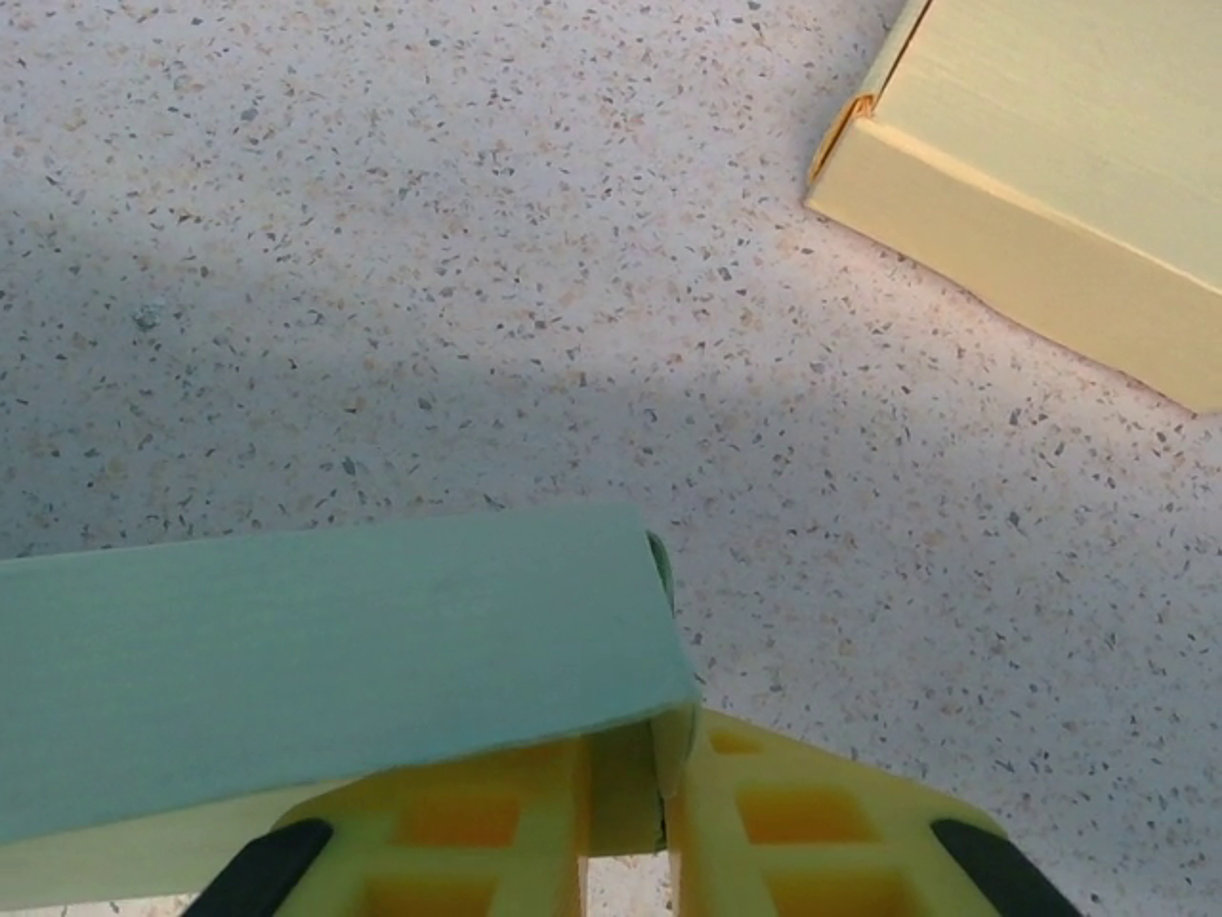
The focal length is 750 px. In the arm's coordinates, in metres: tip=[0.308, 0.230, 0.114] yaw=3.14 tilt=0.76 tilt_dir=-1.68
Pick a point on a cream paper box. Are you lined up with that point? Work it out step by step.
Cream paper box: at (1028, 144)
Going straight down, the gripper lands at: (624, 744)
Error right in the picture ≈ 0.118 m
Error up in the picture ≈ 0.148 m
Picture right, in the arm's axes = (cos(yaw), sin(yaw)) = (cos(3.14), sin(3.14)) = (-1.000, 0.002)
Picture up, in the arm's axes = (-sin(yaw), cos(yaw)) = (-0.002, -1.000)
Move = error right × picture right + error up × picture up = 0.118 × (-1.000, 0.002) + 0.148 × (-0.002, -1.000) = (-0.118, -0.148) m
Target = tip + move = (0.308, 0.230) + (-0.118, -0.148) = (0.190, 0.082) m
Length of the move = √((-0.118)² + (-0.148)²) = 0.189 m
Lined up (within 0.02 m)? 0.189 ≥ 0.02, so no
